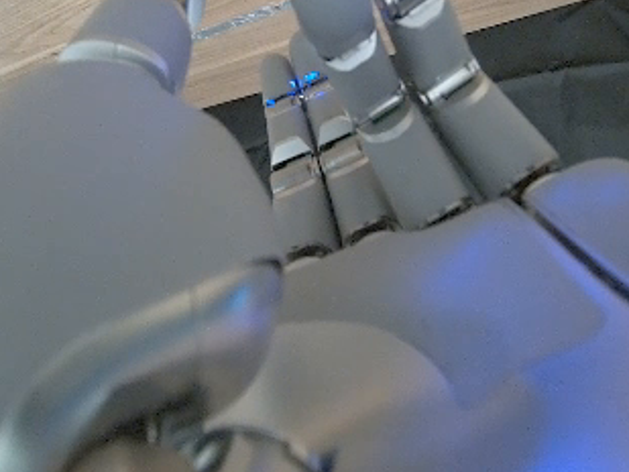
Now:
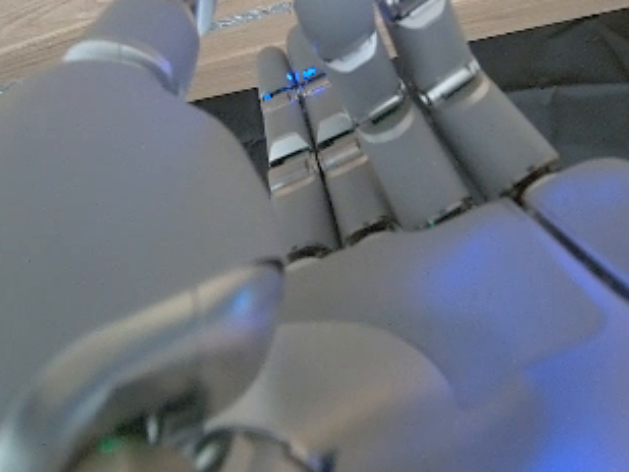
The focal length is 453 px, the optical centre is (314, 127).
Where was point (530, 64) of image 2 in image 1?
[539, 47]
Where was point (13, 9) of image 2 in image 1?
[36, 16]
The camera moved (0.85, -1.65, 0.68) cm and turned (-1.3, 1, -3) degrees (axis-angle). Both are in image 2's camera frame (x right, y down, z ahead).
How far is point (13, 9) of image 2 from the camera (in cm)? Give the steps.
In image 1: (36, 16)
Lens distortion: small, but non-square pixels can throw off triangulation
Depth ~ 33.7 cm
